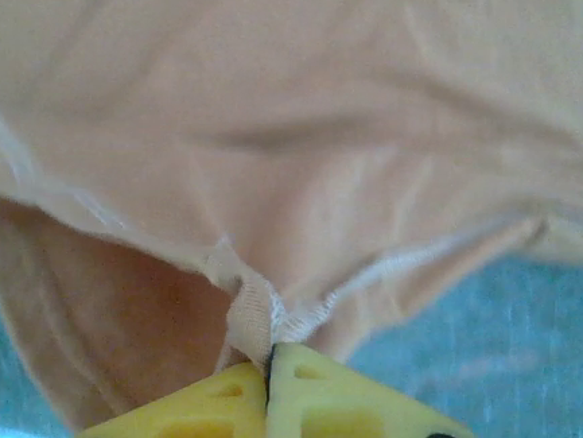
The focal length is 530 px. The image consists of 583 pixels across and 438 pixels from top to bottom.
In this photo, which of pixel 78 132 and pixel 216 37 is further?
pixel 216 37

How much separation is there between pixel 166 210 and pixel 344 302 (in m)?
0.096

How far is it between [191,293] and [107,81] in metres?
0.097

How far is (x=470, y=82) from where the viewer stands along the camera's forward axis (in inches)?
11.33

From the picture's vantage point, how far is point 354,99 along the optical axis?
0.860 ft

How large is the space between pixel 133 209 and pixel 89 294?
0.126ft

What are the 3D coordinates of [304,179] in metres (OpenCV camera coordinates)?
(0.006, -0.019, 0.249)

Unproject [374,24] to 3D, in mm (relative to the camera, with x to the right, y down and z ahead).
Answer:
(42, -99, 266)

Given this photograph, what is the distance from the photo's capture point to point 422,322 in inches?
10.99

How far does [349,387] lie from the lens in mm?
75

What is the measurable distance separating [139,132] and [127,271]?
5.9cm

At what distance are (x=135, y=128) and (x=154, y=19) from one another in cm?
5.0

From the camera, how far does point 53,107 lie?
211 millimetres

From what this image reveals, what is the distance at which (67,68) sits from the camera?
0.697 ft

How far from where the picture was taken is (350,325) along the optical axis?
0.259 m

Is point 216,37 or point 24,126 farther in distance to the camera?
point 216,37

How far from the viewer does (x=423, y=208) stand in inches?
10.76

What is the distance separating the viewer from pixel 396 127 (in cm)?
27.2

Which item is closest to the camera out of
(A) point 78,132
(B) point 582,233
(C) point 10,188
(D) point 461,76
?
(C) point 10,188

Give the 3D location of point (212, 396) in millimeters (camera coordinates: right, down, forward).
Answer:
(-11, 25, 76)

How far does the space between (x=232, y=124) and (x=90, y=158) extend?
0.211ft

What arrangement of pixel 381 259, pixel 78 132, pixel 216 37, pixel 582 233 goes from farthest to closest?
pixel 582 233
pixel 381 259
pixel 216 37
pixel 78 132

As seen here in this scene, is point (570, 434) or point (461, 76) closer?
point (461, 76)
